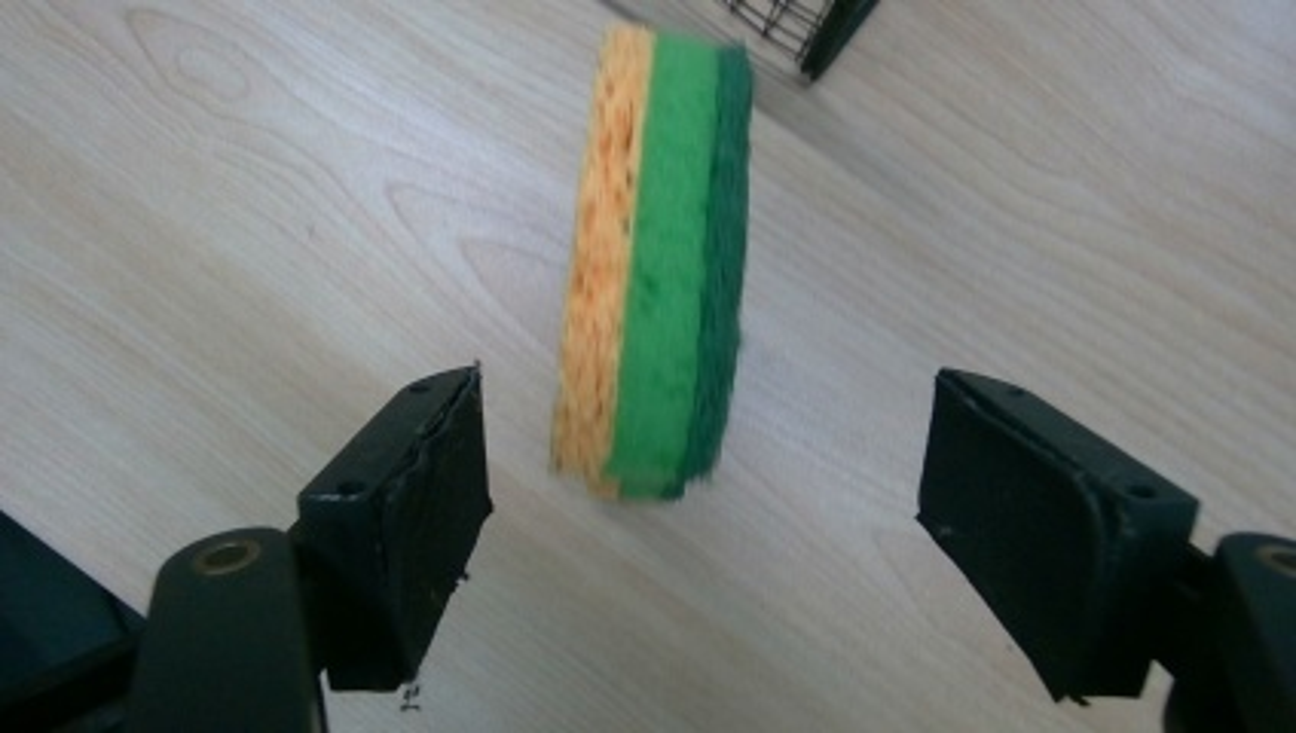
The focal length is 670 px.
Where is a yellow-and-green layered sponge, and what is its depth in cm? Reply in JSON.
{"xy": [658, 248], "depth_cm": 10.3}
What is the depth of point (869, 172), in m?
0.207
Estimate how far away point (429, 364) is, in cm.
19.0
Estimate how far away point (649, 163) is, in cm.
10.4
